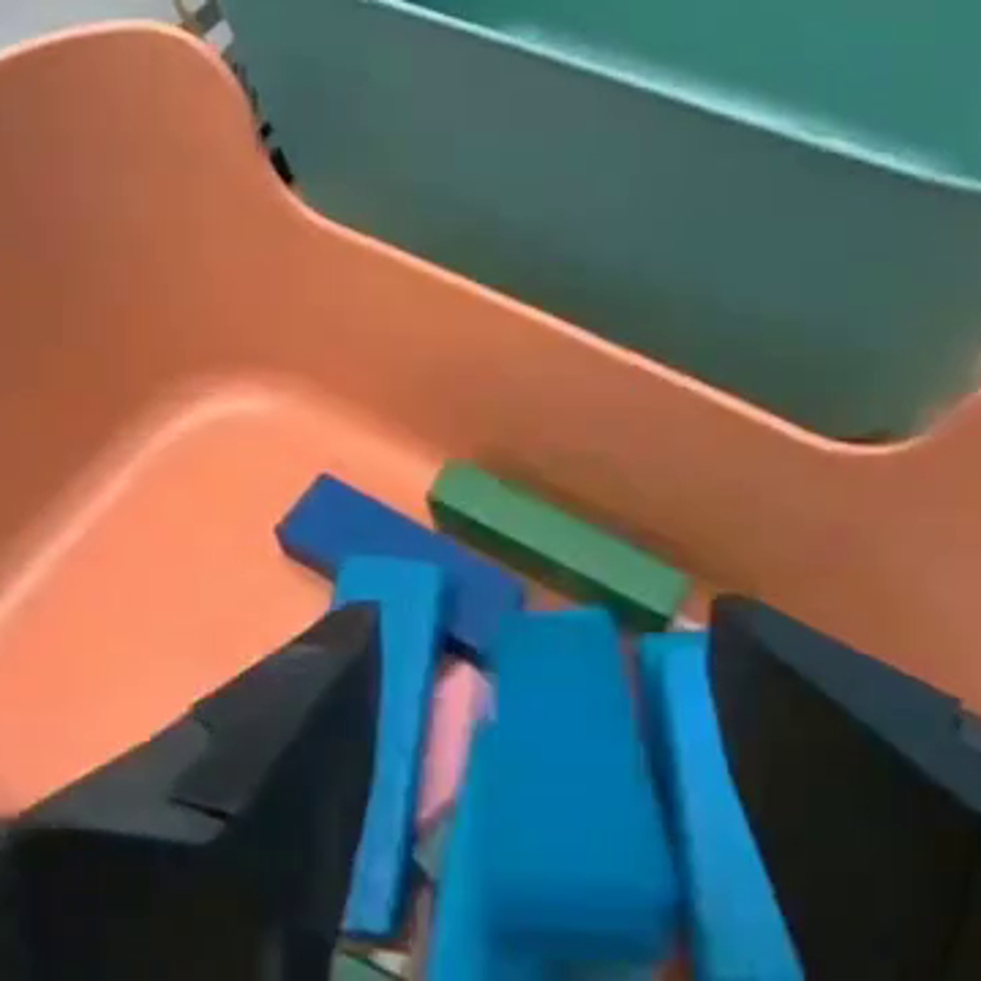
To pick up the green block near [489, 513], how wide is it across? 0.8 inches
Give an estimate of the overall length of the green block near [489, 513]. 3.0 inches
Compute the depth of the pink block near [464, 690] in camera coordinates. 8.9 inches
